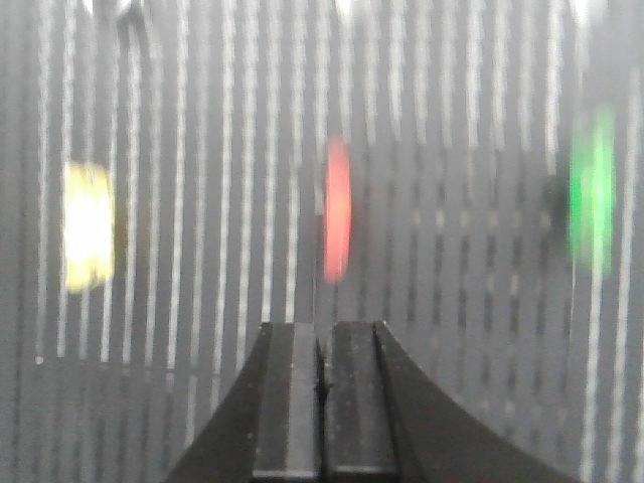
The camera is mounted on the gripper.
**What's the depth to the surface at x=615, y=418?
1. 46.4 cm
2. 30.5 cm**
2

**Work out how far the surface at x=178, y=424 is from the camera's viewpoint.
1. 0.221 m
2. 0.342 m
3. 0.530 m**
2

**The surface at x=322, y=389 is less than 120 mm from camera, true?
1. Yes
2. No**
1

